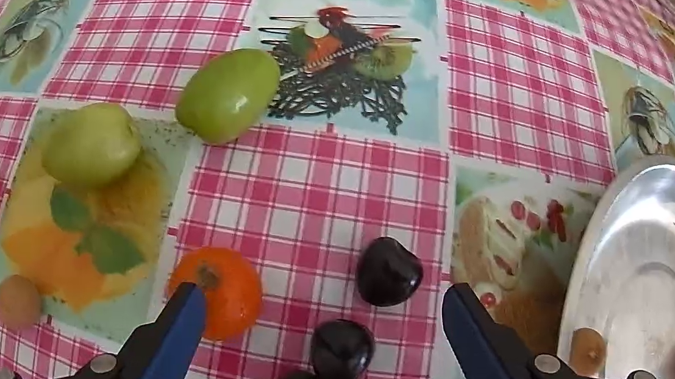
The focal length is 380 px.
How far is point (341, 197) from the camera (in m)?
0.173
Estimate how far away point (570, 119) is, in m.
0.198
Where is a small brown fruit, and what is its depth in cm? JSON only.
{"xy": [17, 300], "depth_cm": 12.6}
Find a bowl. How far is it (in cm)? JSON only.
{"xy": [623, 235], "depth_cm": 17.0}
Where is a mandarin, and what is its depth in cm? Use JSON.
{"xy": [227, 299], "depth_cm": 12.6}
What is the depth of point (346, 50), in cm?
20.3
